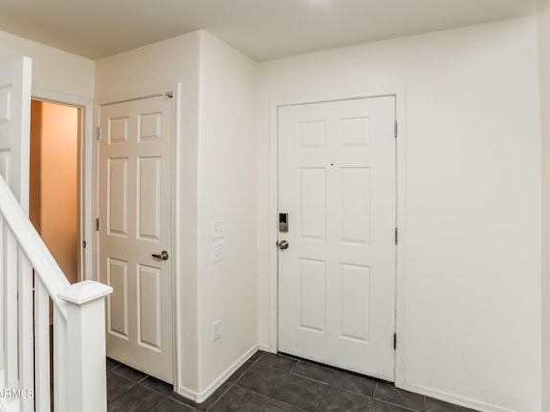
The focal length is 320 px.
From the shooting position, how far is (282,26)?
2.01m

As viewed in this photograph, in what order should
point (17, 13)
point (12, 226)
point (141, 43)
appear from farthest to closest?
point (141, 43), point (17, 13), point (12, 226)

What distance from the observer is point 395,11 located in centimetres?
182

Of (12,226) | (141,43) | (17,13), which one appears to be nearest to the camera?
(12,226)

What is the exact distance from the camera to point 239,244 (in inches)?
97.2

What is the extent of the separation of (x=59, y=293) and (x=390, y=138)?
6.64 ft

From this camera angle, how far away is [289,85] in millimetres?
2506

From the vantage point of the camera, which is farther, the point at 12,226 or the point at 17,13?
the point at 17,13

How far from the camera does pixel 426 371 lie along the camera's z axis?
6.98 feet

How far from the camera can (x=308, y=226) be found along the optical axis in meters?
2.48

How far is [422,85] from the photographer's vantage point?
209 cm

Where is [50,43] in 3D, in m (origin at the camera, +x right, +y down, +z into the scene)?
(-1.57, -1.14, 2.25)

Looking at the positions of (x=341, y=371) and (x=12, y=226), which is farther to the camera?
(x=341, y=371)

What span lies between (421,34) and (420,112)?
504 mm

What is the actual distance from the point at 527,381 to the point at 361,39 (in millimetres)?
2368

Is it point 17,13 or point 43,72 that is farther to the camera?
point 43,72

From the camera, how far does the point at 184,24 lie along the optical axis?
1976 millimetres

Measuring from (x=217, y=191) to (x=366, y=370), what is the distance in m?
1.68

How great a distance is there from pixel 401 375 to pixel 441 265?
0.81 meters

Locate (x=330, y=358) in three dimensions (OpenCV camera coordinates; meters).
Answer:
(0.42, 1.16, 2.44)

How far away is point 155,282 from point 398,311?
5.62 feet

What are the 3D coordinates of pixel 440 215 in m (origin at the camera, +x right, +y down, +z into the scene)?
(1.07, 0.06, 2.07)

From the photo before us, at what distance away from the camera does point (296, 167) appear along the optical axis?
251 cm
